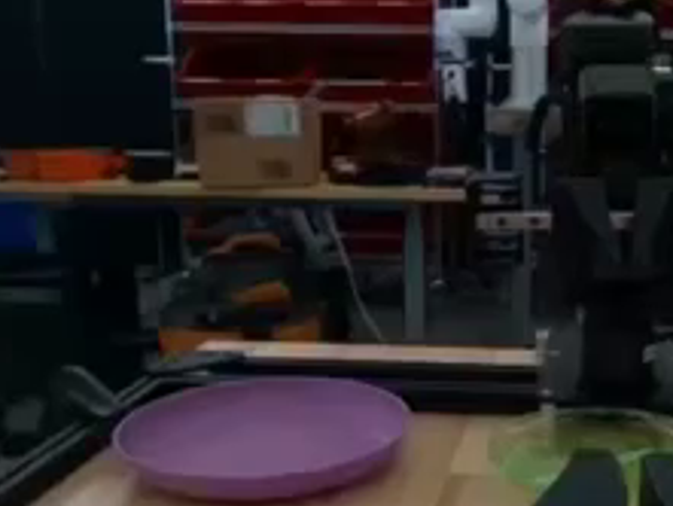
Tell me: the spot at (162, 169) or the spot at (650, 233), which is nearer the camera?
Answer: the spot at (650, 233)
I'd like the distance from the camera to the spot at (257, 239).
Answer: 3.13 meters
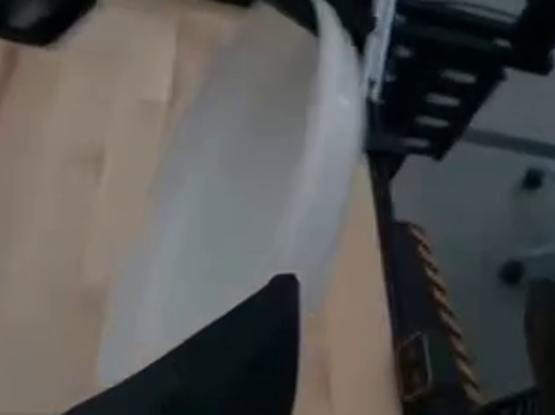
Tell me: the spot at (49, 234) or the spot at (281, 115), which is nearer the camera?
Answer: the spot at (281, 115)
I'd like the distance from the camera to the spot at (526, 193).
Answer: 1.90 meters
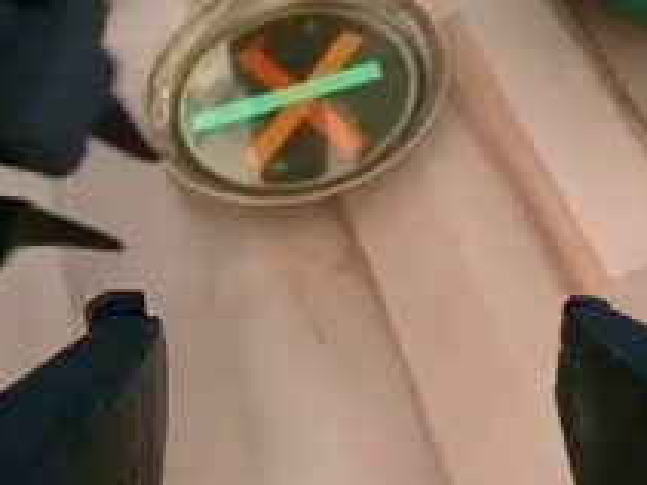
Tell me: the spot at (32, 483) or the spot at (13, 345), which is nearer the camera?
Answer: the spot at (32, 483)
I'd like the distance from the camera to the spot at (553, 204).
Answer: 0.45 meters
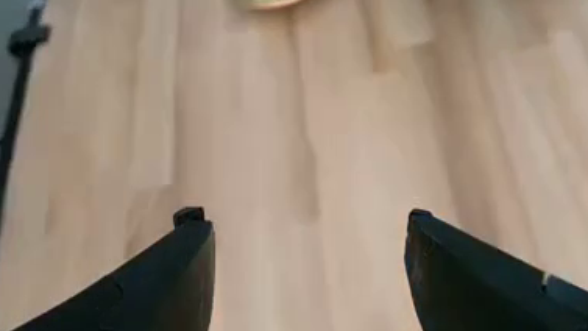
Tell me: the spot at (312, 85) or the spot at (518, 164), which is nearer the camera?
Answer: the spot at (518, 164)
I'd like the distance from the camera to the spot at (186, 167).
Answer: 0.50 meters
